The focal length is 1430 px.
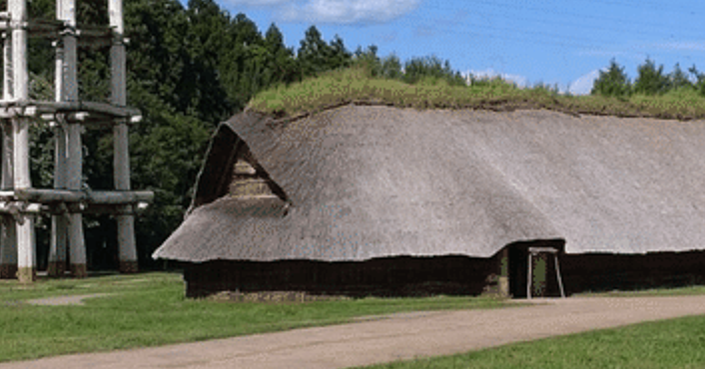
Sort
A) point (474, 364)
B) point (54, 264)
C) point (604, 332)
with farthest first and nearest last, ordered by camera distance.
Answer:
point (54, 264)
point (604, 332)
point (474, 364)

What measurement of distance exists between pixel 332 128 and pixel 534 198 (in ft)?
21.7

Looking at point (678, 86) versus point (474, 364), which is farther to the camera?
point (678, 86)

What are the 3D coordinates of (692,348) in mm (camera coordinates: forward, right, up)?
(21753, 5230, -2544)

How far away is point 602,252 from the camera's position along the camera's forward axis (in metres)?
41.7

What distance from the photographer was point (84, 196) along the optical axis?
2387 inches

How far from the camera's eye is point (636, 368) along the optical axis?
19191 millimetres

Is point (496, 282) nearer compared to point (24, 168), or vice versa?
point (496, 282)

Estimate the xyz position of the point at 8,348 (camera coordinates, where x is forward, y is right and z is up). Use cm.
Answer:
(2451, -561, -268)

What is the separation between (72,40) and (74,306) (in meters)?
26.6

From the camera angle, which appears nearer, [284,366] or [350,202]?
[284,366]

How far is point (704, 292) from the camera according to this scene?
41072 mm

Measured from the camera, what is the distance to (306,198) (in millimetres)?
40849

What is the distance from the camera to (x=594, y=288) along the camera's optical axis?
43087 mm

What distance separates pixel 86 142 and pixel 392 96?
1410 inches

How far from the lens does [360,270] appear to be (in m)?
39.9

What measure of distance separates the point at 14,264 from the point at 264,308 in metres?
29.3

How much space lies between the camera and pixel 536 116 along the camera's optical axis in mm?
49597

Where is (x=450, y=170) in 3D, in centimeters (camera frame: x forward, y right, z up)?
(4264, 292, 41)

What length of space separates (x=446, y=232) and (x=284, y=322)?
1034cm

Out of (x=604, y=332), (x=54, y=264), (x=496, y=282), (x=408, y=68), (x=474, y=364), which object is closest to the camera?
(x=474, y=364)

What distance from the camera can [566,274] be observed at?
4248 centimetres

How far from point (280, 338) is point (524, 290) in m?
15.9
